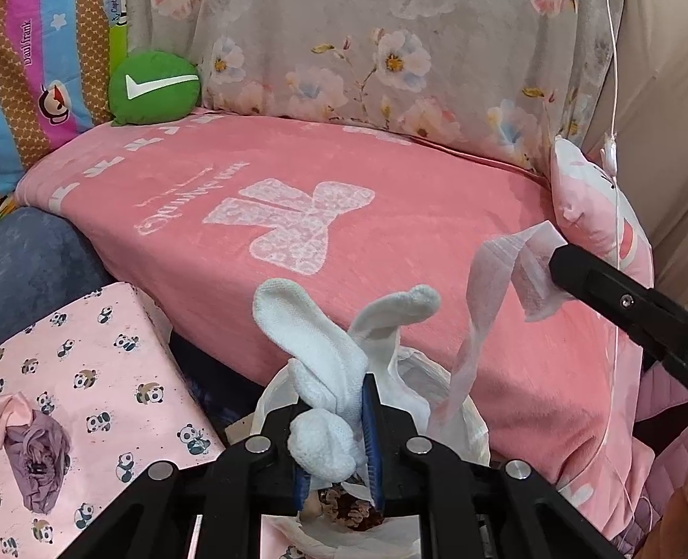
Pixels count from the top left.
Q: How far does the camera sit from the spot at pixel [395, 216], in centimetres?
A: approx. 53.9 centimetres
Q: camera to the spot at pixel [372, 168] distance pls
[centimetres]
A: approx. 67.4 centimetres
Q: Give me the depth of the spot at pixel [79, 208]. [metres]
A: approx. 0.499 metres
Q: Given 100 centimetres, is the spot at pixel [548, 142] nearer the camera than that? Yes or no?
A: yes
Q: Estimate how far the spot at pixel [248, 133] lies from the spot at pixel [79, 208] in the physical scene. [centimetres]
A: approx. 48.3 centimetres
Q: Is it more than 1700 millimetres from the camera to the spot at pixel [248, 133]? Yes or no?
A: no
